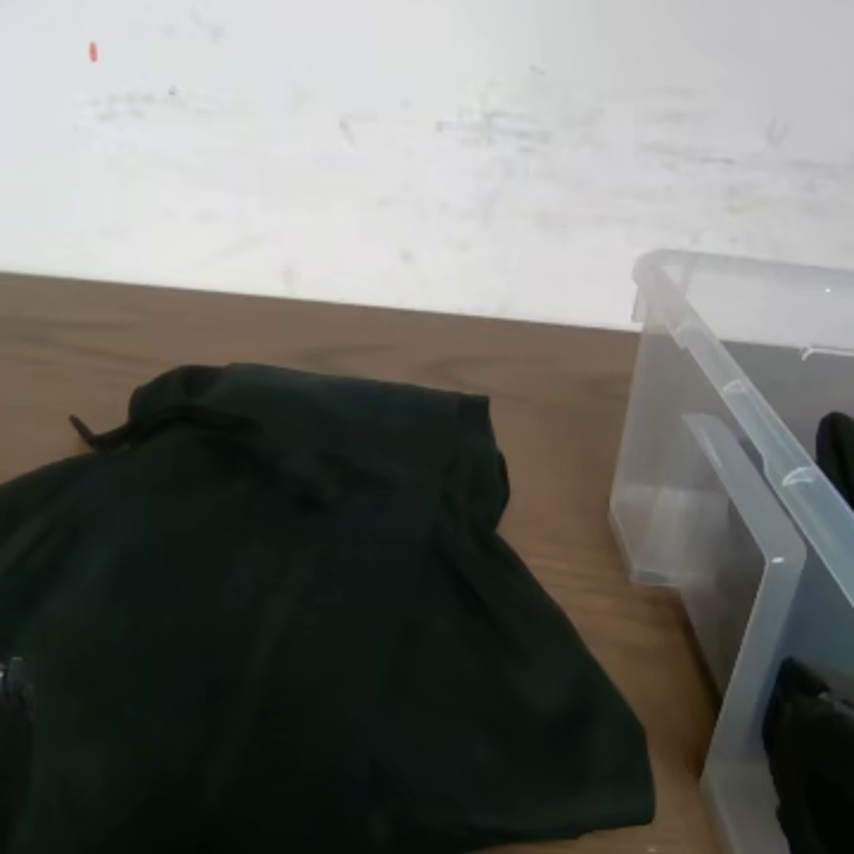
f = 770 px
[request] How far does the TCP still need to travel forward to reach the level of the black garment seen at (321, 684), in centimeters?
[reply] 12.1 centimeters
[request] Measure the sideways offset of the black garment seen at (321, 684) from the jaws. [centimeters]
[reply] 2.0 centimeters to the left
